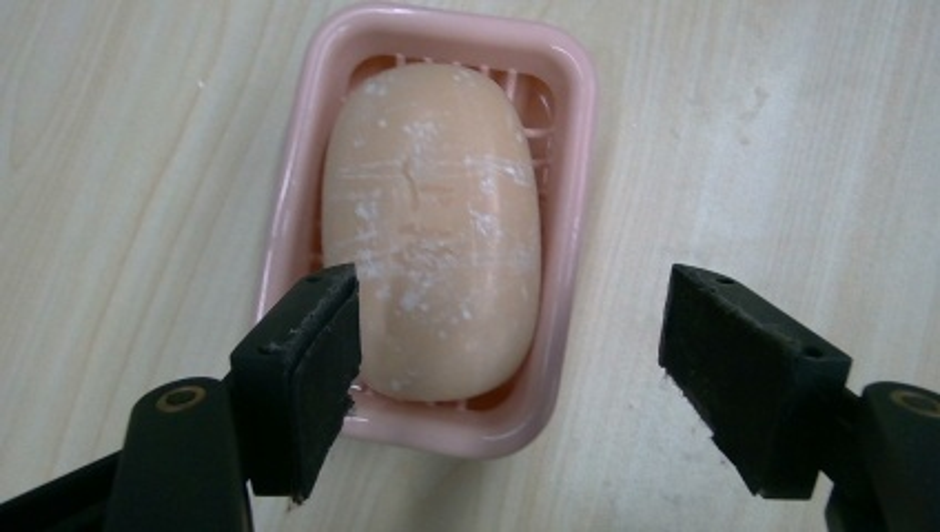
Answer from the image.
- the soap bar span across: 5.6 centimeters
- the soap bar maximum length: 8.8 centimeters
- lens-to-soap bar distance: 11.7 centimeters
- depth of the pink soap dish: 14.6 centimeters
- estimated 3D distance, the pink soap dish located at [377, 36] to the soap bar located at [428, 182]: 6.0 centimeters
